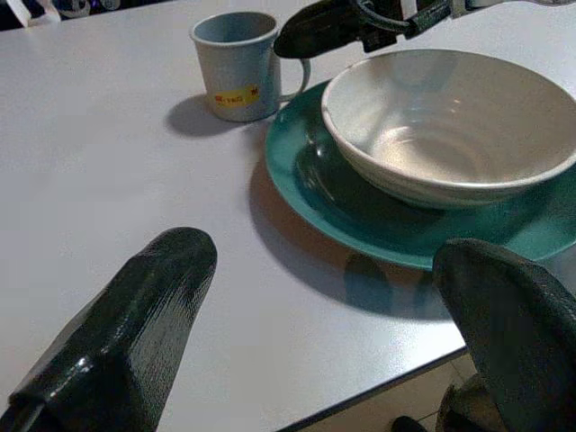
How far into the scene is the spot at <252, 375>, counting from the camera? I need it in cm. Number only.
19.1

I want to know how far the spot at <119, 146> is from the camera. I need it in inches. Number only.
13.2

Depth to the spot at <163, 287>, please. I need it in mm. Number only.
69

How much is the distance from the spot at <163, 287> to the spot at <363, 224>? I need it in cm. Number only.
18.7

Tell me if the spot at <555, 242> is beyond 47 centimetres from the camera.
no

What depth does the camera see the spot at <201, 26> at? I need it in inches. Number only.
12.9

